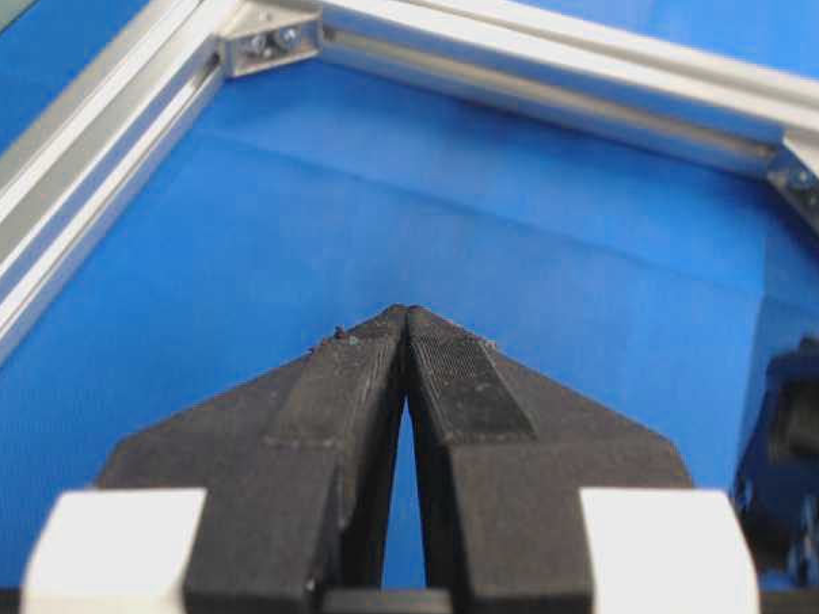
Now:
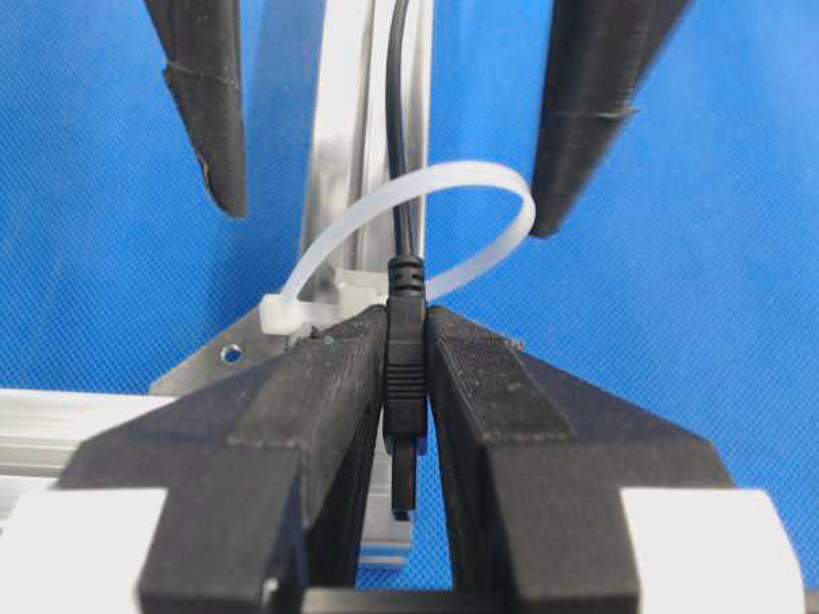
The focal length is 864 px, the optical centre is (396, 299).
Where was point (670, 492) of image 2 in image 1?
on the gripper
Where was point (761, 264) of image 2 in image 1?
out of view
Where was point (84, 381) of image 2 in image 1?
out of view
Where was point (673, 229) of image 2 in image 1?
out of view
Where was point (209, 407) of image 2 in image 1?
on the gripper
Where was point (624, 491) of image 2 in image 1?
on the gripper
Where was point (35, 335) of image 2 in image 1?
out of view
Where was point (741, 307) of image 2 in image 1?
out of view
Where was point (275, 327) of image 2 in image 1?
out of view
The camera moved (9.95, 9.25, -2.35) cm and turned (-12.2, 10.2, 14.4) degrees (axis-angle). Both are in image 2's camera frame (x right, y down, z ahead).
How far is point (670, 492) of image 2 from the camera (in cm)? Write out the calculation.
Match in image 1: it moves with the camera, so can't triangulate
Estimated depth ≈ 6.8 cm
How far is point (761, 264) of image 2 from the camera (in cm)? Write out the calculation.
Match in image 1: out of view, so can't triangulate
Estimated depth ≈ 24.0 cm
